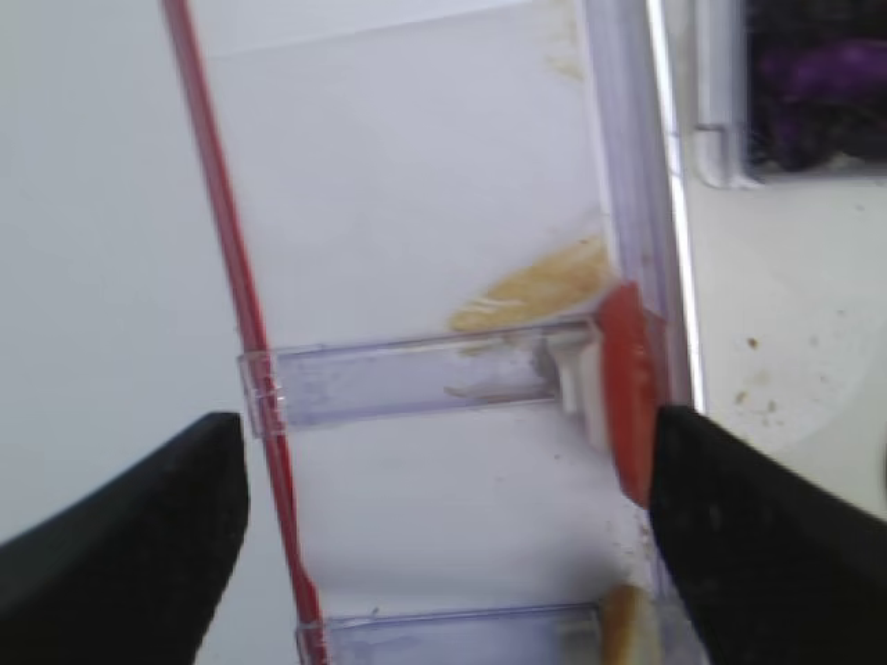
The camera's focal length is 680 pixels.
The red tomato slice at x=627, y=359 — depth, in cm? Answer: 23.3
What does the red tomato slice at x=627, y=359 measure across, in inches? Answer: 0.7
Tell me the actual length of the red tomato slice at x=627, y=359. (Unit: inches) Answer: 3.1
